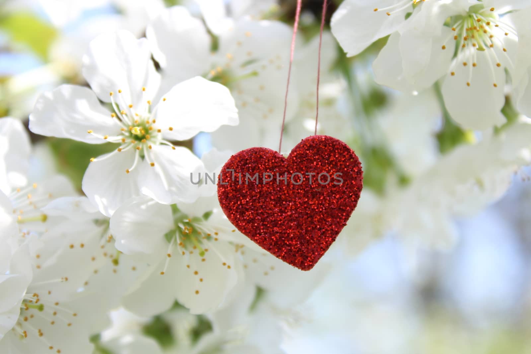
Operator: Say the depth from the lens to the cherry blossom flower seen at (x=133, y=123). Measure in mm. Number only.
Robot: 135
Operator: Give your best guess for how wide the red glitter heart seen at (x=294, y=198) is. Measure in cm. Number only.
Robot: 2.3
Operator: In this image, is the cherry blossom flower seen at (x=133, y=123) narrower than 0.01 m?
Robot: no
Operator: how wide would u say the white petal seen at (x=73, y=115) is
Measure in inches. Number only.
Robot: 0.4
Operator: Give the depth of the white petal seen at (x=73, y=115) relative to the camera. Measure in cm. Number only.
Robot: 13.0
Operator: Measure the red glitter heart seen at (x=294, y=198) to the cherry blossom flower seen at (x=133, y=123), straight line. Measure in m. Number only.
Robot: 0.032
